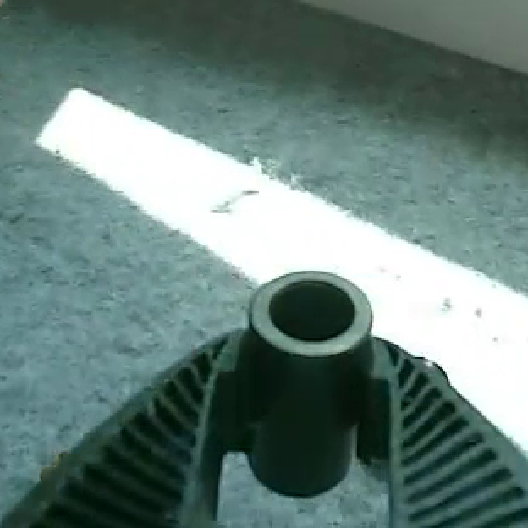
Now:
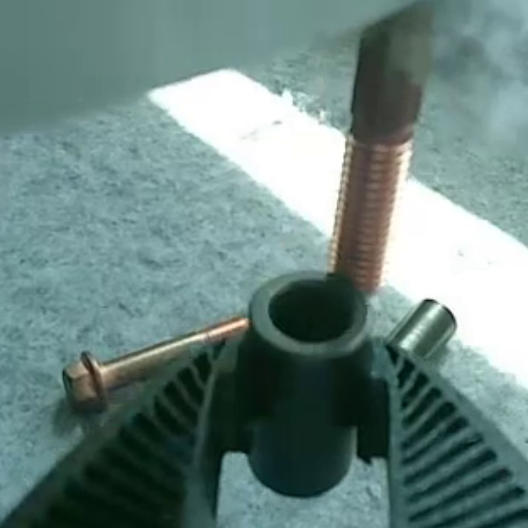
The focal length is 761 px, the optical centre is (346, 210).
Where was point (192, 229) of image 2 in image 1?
[170, 310]
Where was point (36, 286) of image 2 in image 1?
[12, 388]
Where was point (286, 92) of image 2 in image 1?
[255, 160]
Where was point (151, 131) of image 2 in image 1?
[122, 215]
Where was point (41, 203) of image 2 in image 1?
[14, 302]
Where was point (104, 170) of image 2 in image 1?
[76, 260]
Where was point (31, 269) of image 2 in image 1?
[6, 371]
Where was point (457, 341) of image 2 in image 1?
hidden
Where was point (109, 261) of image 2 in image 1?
[86, 353]
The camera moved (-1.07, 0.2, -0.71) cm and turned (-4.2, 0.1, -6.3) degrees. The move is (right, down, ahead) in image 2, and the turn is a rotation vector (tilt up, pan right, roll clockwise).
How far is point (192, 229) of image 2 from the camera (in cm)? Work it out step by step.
Same point in image 1: (170, 310)
Lens distortion: small
Corrected for the turn = (170, 310) rotated by (4.2, -0.1, 6.3) degrees = (163, 234)
Disparity in x = 163 − 192 = -29 px
Pixels from centre = 163 − 346 = -183 px
Depth = (focal length × move right − pixels from centre × move ahead) ÷ disparity = (761 × (-1.07) − (-183) × (-0.71)) ÷ (-29) = (-814.27 − 129.93) ÷ (-29) = -944.2 ÷ (-29) = 32.6 cm
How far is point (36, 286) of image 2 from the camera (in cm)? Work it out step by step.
Same point in image 1: (12, 388)
Lens distortion: small
Corrected for the turn = (12, 388) rotated by (4.2, -0.1, 6.3) degrees = (0, 293)
Disparity in x = 0 − 36 = -36 px
Pixels from centre = 0 − 346 = -346 px
Depth = (focal length × move right − pixels from centre × move ahead) ÷ disparity = (761 × (-1.07) − (-346) × (-0.71)) ÷ (-36) = (-814.27 − 245.66) ÷ (-36) = -1059.93 ÷ (-36) = 29.4 cm
